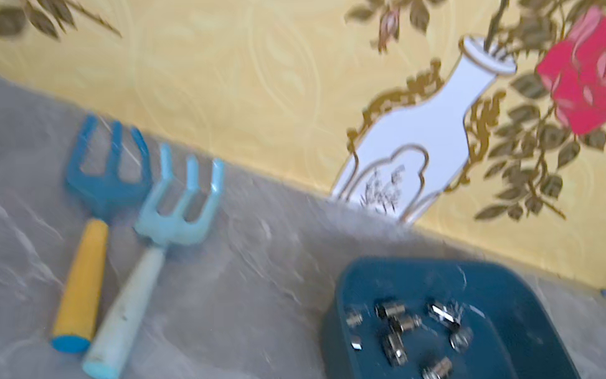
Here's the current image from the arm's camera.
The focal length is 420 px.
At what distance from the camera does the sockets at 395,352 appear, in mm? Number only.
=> 381
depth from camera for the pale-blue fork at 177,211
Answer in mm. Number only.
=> 400
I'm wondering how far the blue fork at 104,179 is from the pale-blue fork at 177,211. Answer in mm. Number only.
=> 70
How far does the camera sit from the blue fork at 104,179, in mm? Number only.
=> 394
